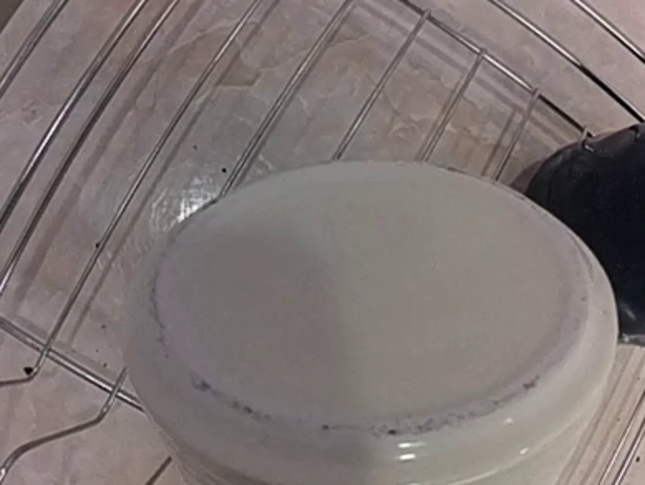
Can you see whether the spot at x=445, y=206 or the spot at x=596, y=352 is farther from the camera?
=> the spot at x=445, y=206
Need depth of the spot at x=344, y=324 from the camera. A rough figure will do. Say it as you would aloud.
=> one hundred six millimetres
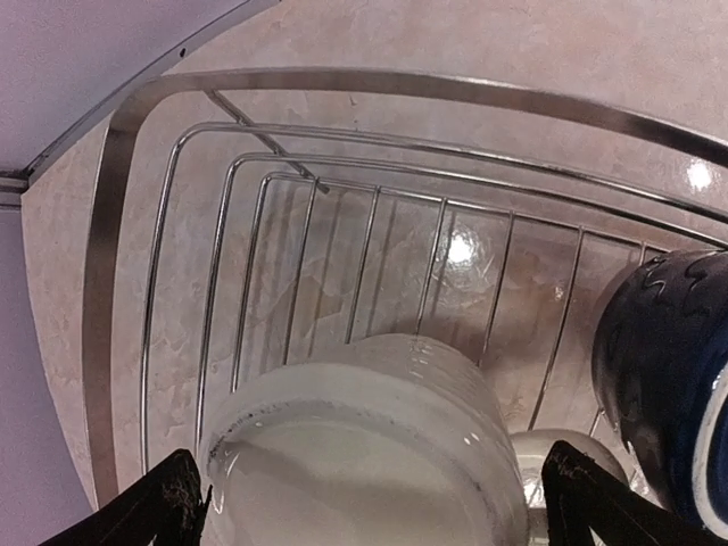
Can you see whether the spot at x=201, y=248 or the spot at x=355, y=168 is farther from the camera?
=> the spot at x=201, y=248
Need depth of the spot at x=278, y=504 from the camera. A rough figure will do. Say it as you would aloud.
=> ninety-one millimetres
